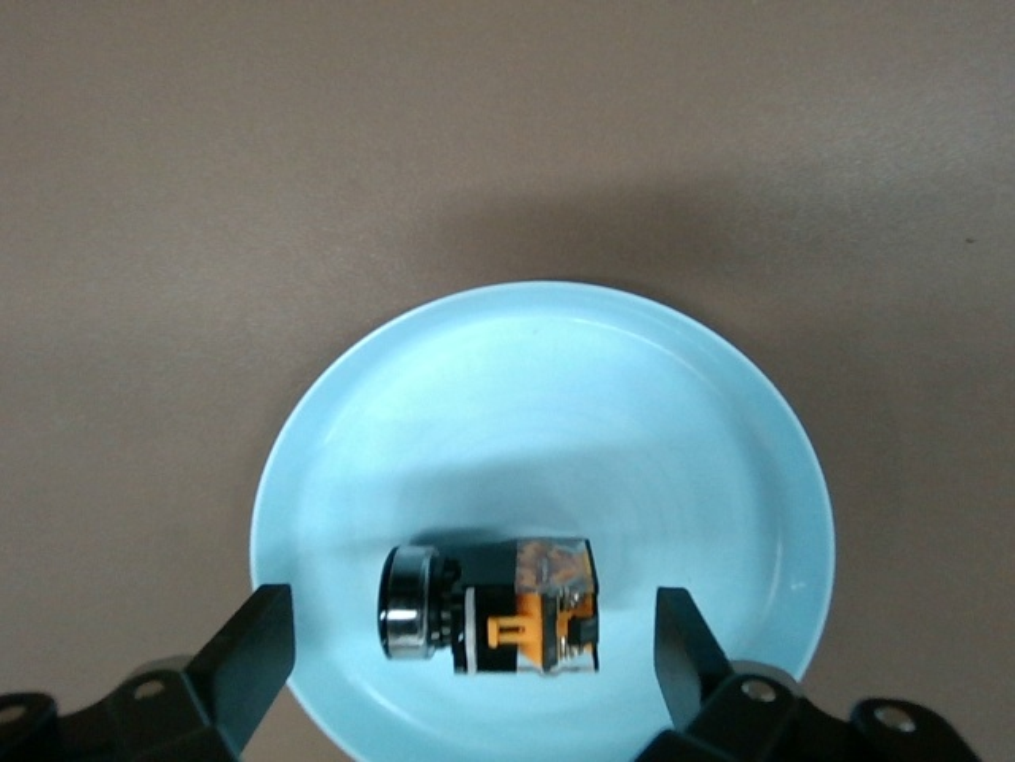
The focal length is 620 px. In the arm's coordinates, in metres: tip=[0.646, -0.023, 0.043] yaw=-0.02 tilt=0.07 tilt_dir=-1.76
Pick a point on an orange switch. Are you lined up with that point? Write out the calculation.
Orange switch: pixel (494, 611)
Where the gripper would land: (478, 587)
Offset right in the image ≈ 0.004 m
Offset up in the image ≈ -0.007 m
Image right, in the arm's axes = (cos(yaw), sin(yaw)) = (cos(-0.02), sin(-0.02)) = (1.000, -0.020)
Image up, in the arm's axes = (-sin(yaw), cos(yaw)) = (0.020, 1.000)
Move = offset right × image right + offset up × image up = 0.004 × (1.000, -0.020) + (-0.007) × (0.020, 1.000) = (0.004, -0.007) m
Goal = tip + move = (0.646, -0.023) + (0.004, -0.007) = (0.650, -0.030) m
Distance to move = √(0.004² + (-0.007)²) = 0.008 m
Lined up (within 0.02 m)? 0.008 < 0.02, so yes
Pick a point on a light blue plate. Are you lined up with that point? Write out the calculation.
Light blue plate: pixel (540, 399)
Where the gripper would land: (478, 587)
Offset right in the image ≈ 0.019 m
Offset up in the image ≈ 0.052 m
Image right, in the arm's axes = (cos(yaw), sin(yaw)) = (cos(-0.02), sin(-0.02)) = (1.000, -0.020)
Image up, in the arm's axes = (-sin(yaw), cos(yaw)) = (0.020, 1.000)
Move = offset right × image right + offset up × image up = 0.019 × (1.000, -0.020) + 0.052 × (0.020, 1.000) = (0.020, 0.052) m
Goal = tip + move = (0.646, -0.023) + (0.020, 0.052) = (0.666, 0.029) m
Distance to move = √(0.020² + 0.052²) = 0.056 m
Lined up (within 0.02 m)? 0.056 ≥ 0.02, so no
